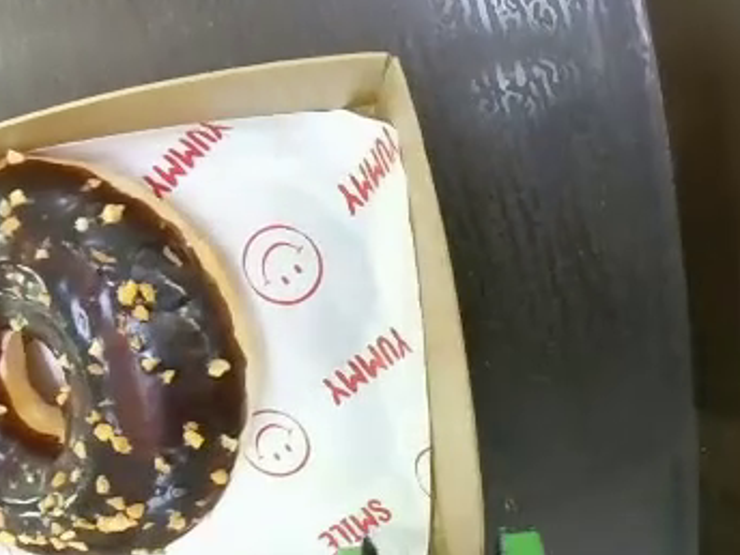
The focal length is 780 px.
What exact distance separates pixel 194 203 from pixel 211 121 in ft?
0.052

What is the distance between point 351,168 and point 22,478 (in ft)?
0.309

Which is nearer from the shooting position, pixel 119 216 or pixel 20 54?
pixel 119 216

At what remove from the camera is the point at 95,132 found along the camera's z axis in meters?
0.144

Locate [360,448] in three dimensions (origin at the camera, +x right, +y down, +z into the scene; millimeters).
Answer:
(-2, 34, 152)

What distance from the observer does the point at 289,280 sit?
0.146 meters

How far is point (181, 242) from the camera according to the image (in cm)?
14.2

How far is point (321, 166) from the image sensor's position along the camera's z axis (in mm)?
139

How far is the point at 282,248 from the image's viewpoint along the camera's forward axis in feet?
0.473

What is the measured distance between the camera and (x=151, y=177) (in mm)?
145

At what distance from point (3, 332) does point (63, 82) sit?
56mm

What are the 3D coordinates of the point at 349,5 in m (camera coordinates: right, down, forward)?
(-0.004, -0.054, 0.148)

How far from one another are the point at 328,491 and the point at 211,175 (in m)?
0.068

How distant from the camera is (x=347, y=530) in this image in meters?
0.157

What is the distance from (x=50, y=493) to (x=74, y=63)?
9.2 cm

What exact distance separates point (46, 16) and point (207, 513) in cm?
11.5

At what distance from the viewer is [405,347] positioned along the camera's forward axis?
0.476 ft

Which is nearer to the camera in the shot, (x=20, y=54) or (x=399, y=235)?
(x=399, y=235)

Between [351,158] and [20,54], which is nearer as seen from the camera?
[351,158]

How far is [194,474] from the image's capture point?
146mm

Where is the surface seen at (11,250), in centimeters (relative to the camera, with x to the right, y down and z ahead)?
(-6.9, -0.6, 14.1)
